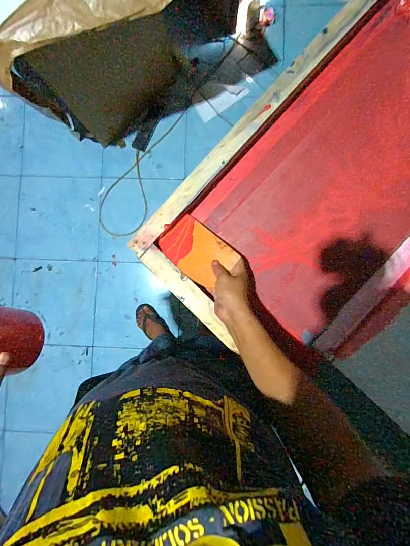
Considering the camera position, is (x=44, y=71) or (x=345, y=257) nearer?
(x=345, y=257)

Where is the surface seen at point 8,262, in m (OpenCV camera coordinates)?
(-0.925, -0.052, 1.344)

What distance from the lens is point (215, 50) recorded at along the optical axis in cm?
127.6

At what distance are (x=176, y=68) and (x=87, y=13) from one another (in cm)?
75.0

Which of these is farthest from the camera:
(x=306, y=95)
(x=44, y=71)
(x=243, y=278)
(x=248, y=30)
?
(x=248, y=30)

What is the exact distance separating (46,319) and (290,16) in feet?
5.88

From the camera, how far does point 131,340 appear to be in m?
1.34

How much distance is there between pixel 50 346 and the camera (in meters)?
1.36

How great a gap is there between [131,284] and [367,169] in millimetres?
1058

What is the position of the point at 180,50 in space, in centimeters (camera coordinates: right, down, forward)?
(-11.0, -99.4, 122.9)

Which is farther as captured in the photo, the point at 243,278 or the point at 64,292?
the point at 64,292

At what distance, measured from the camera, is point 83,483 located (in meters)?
0.24

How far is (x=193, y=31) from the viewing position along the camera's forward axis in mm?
1206

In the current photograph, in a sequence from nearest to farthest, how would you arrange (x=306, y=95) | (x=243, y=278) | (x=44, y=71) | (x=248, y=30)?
(x=243, y=278) → (x=306, y=95) → (x=44, y=71) → (x=248, y=30)

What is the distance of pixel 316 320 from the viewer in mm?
588

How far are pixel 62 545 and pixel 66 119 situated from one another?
145.7 centimetres

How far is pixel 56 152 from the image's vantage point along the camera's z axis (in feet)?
4.32

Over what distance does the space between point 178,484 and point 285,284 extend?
434 mm

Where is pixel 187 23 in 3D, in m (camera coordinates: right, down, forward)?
(-0.077, -1.075, 1.178)

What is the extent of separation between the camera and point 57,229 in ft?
4.42

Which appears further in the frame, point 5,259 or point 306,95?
point 5,259

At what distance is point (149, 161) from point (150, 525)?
1.34 m

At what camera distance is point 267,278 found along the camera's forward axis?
597 millimetres
